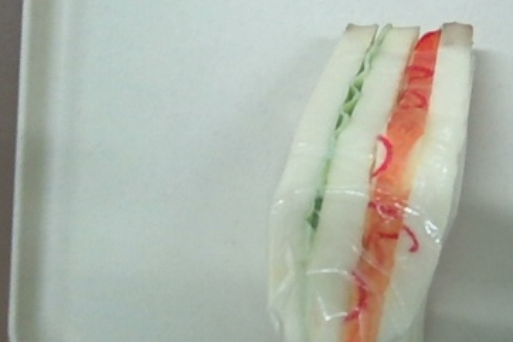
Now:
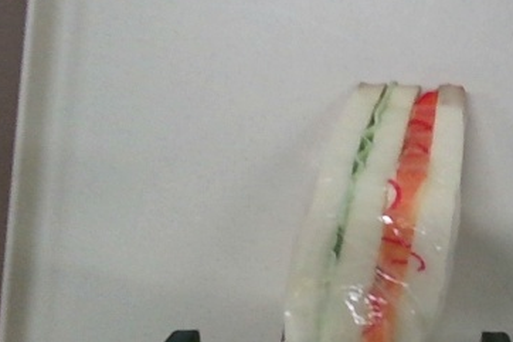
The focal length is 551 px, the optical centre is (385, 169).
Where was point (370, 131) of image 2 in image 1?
moved
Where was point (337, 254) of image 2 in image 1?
moved
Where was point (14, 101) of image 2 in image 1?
[17, 57]
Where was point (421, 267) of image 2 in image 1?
moved
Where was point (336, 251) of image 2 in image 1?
moved
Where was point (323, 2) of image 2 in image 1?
out of view
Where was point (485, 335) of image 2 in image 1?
on the gripper
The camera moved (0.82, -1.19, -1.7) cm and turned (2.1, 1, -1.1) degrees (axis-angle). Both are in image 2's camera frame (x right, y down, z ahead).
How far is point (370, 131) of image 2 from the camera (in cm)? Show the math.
In image 1: it moved, so can't triangulate
Estimated depth ≈ 19.1 cm
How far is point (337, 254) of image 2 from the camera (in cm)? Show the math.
In image 1: it moved, so can't triangulate
Estimated depth ≈ 16.4 cm
